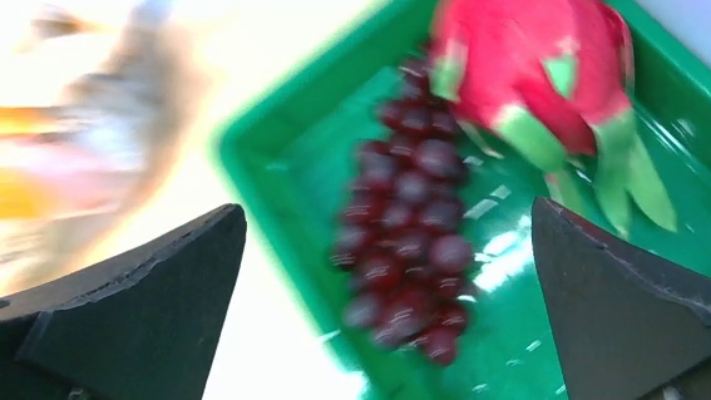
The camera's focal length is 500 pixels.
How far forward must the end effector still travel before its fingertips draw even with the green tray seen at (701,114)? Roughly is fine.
96 mm
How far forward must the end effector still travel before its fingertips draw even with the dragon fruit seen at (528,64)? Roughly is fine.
99 mm
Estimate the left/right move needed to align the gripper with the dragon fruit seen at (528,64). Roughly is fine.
right 64 mm
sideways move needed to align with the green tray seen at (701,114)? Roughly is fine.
right 161 mm
